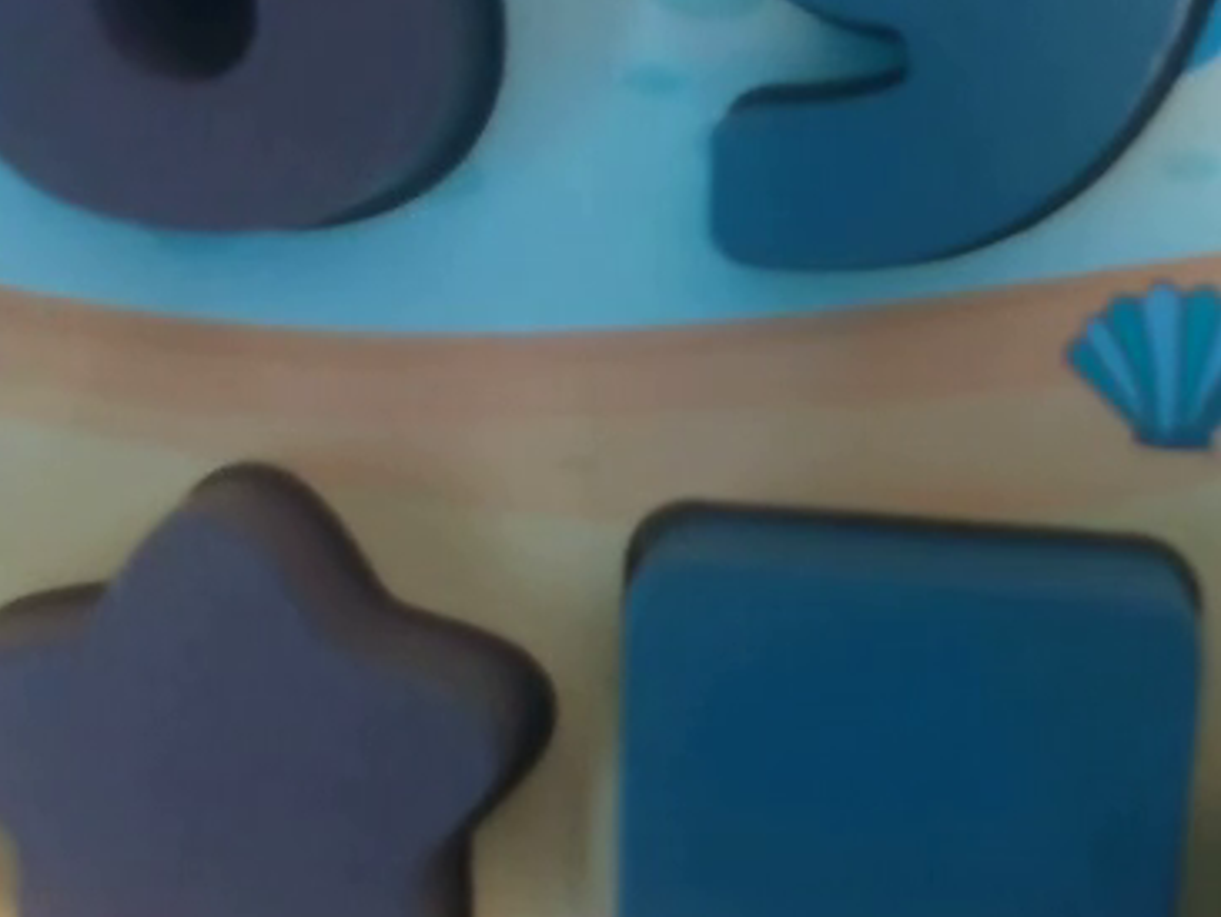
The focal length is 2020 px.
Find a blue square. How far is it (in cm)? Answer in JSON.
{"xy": [914, 794], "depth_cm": 11.8}
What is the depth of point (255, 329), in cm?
12.0
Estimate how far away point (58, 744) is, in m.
0.120
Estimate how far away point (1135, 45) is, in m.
0.106
